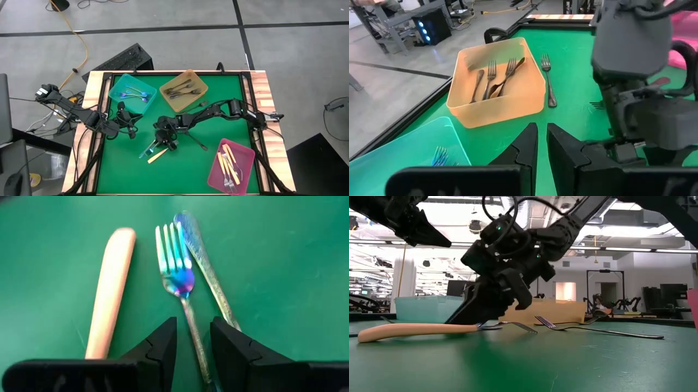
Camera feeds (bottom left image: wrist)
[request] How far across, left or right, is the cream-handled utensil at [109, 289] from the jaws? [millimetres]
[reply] Approximately 51 millimetres left.
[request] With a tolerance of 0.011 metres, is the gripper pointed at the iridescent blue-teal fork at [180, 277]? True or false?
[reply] false
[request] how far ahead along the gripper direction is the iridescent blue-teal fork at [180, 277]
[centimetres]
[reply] 1.8 centimetres along the approach axis.
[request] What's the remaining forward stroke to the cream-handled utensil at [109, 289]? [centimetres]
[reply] About 0.7 centimetres, forward only.
